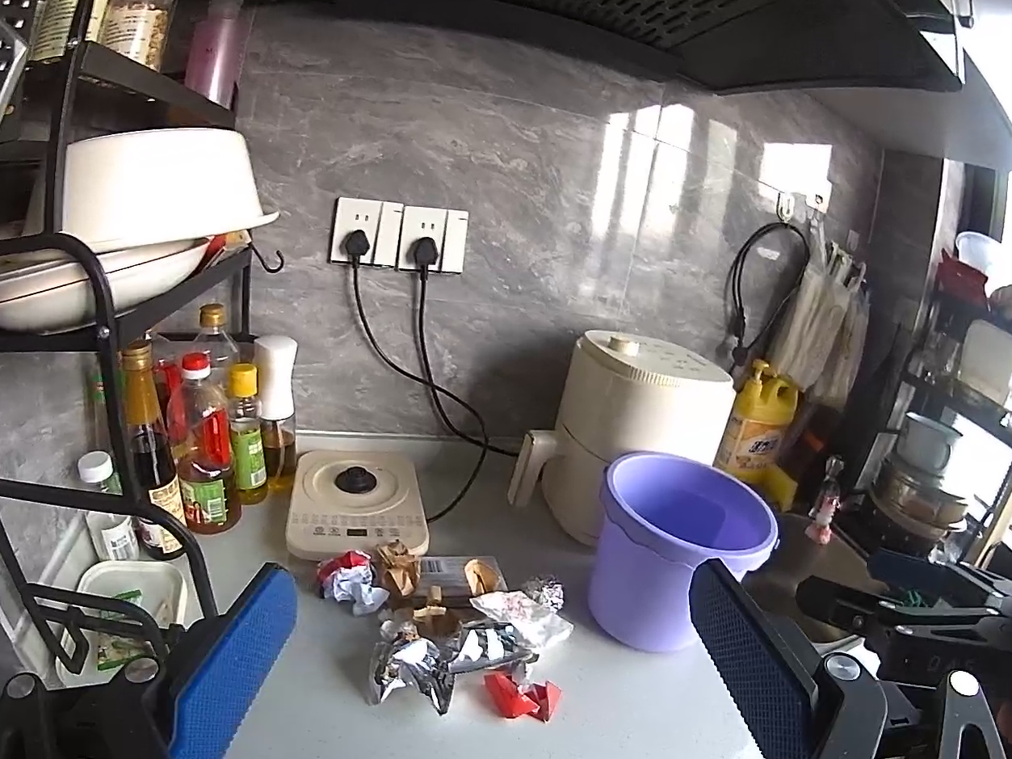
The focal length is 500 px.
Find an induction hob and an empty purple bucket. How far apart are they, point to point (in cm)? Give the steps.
Induction hob: pixel (358, 503), depth ≈ 61.0 cm
Empty purple bucket: pixel (676, 549), depth ≈ 40.3 cm
Gap in the image plane ≈ 32.9 cm
Depth gap = 61.0 − 40.3 = 20.7 cm
Total distance = √(gap in the image plane² + depth gap²) = √(32.9² + 20.7²) = 38.9 cm
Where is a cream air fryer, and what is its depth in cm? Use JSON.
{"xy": [636, 427], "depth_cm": 56.2}
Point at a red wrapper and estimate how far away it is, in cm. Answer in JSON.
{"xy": [519, 697], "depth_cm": 38.9}
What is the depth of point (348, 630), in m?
0.46
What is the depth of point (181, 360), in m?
0.51
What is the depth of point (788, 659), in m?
0.07
